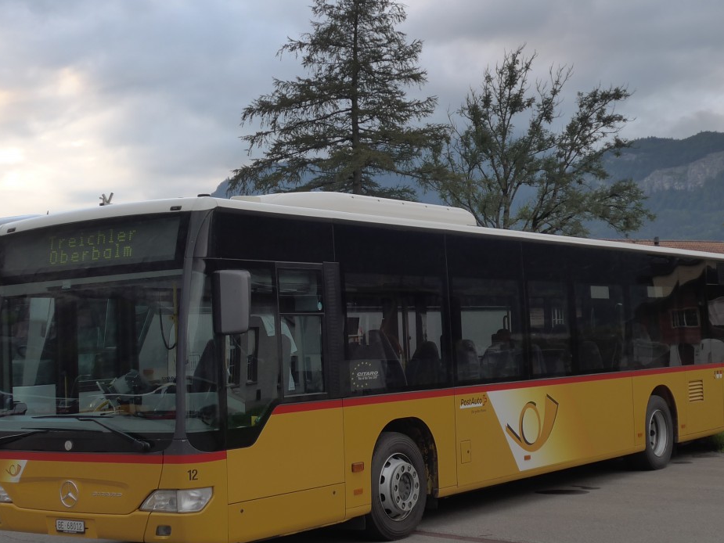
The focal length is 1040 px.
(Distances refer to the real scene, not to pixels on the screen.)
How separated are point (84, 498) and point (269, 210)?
2638mm

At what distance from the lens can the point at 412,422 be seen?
31.8 feet

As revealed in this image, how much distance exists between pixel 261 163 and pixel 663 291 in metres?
28.9

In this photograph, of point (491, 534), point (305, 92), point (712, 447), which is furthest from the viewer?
point (305, 92)

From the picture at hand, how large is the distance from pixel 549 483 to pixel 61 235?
724 centimetres

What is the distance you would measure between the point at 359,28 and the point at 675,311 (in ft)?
94.8

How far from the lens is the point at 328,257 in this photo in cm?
888

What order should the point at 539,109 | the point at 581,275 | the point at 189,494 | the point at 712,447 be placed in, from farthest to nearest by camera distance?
the point at 539,109
the point at 712,447
the point at 581,275
the point at 189,494

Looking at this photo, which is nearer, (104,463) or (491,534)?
(104,463)

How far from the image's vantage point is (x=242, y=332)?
7.50 metres

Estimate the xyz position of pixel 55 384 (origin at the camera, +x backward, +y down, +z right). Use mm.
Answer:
(-8214, 893, -2415)

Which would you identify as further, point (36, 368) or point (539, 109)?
point (539, 109)

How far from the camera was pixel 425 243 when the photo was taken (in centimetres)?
1010

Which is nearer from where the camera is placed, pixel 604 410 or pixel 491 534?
pixel 491 534

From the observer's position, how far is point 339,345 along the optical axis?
28.9ft

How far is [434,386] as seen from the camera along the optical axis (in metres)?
9.89

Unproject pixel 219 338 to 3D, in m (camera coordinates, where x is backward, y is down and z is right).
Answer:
(-7.62, 0.49, -1.04)

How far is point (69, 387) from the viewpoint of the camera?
813 centimetres

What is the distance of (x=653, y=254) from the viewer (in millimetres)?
14367

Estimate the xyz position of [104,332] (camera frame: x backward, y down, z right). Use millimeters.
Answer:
(-7957, 470, -1967)

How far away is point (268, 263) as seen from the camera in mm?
8262

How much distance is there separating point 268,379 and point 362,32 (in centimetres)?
3486

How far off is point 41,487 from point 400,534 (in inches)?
123
